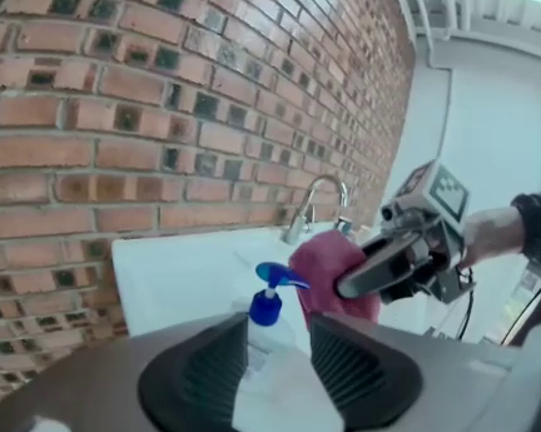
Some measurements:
- Depth to the dispenser at (x=269, y=316), please.
- ~6 inches
- So how far away from us is the spot at (x=334, y=296) in this picture?
- ~7 inches
- Taking 3 inches as the threshold, is the spot at (x=259, y=337) beyond it from the camera?
- yep
- Depth estimate for the spot at (x=410, y=182), please.
- ~8 inches
- Kindly provide the distance between the spot at (x=279, y=387) and the dispenser at (x=269, y=316).
- ~5 inches
- how far away is the spot at (x=334, y=296) from the spot at (x=416, y=142)
- ~71 inches
